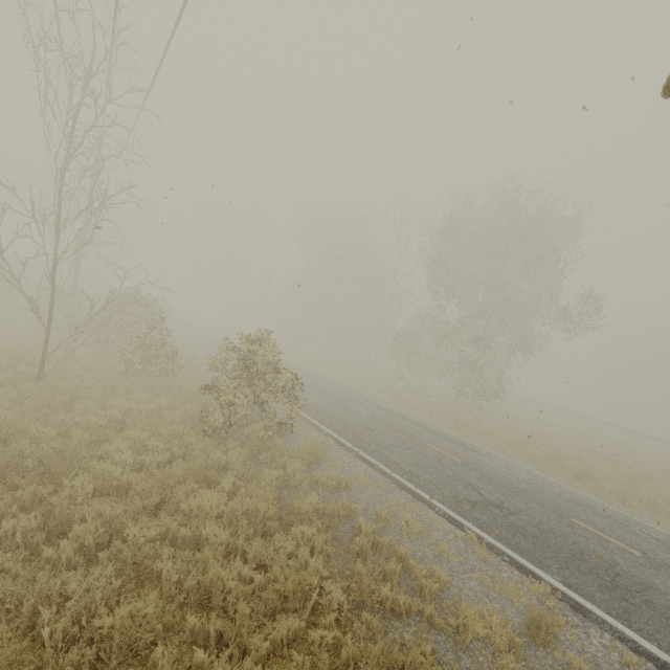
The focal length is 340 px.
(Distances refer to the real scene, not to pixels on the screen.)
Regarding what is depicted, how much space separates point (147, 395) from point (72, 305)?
1226cm

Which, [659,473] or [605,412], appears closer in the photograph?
[659,473]

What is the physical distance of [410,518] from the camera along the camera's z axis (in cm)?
786

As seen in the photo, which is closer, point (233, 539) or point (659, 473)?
point (233, 539)

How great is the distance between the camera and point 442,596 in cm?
574

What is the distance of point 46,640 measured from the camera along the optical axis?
3572 millimetres

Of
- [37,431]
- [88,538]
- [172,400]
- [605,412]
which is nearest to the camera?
[88,538]

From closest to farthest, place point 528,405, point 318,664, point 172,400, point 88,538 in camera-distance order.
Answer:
point 318,664 < point 88,538 < point 172,400 < point 528,405

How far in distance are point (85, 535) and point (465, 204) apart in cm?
2700

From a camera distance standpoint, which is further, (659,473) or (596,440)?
(596,440)

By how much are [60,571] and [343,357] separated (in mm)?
27636

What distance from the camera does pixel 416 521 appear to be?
755cm

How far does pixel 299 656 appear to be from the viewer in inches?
169

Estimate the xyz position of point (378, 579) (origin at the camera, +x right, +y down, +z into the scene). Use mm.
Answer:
(740, 4164, 5707)

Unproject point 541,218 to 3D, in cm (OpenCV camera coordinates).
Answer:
(1246, -703, 2019)

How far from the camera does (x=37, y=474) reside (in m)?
5.99

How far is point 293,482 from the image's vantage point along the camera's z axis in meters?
8.23
